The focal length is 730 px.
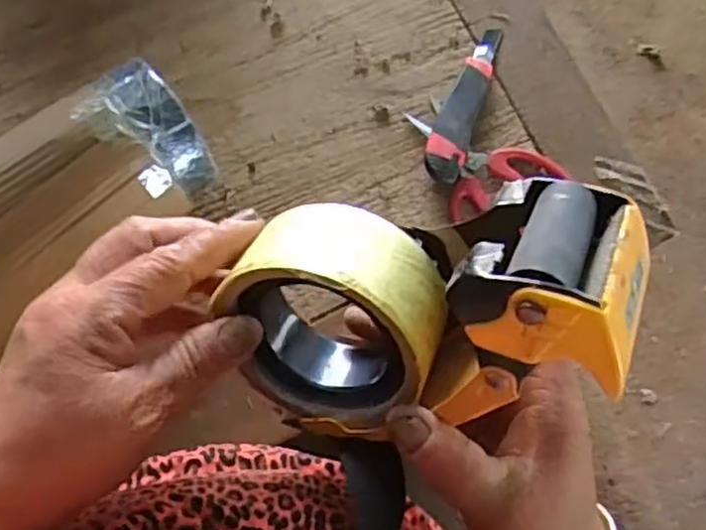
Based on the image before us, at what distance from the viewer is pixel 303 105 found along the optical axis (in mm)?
727

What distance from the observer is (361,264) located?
286 mm

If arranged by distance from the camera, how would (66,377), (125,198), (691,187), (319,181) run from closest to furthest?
(66,377) < (125,198) < (319,181) < (691,187)

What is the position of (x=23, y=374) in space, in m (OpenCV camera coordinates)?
(-0.115, 0.038, 0.257)

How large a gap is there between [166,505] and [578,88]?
0.613 meters

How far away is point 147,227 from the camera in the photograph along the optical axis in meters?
0.305

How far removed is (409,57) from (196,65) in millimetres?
215

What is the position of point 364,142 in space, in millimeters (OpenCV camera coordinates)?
(12, -122, 725)

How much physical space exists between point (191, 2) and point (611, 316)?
65.4 centimetres

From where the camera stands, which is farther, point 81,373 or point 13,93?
point 13,93

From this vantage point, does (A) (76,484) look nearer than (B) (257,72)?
Yes

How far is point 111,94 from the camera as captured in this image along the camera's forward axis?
590mm

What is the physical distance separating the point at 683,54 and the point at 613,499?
895 mm

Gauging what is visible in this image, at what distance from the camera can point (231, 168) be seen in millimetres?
713

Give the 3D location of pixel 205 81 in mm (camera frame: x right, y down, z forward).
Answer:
(-147, -183, 733)

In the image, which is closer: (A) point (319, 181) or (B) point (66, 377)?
(B) point (66, 377)

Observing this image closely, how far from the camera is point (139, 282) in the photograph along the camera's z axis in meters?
0.272

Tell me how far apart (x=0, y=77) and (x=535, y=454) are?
26.03 inches

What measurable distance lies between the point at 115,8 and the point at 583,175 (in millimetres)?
503

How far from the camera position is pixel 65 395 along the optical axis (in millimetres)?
256

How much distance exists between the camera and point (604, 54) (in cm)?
147.7

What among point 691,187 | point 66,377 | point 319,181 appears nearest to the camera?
point 66,377

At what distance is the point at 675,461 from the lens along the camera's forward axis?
1.301 metres
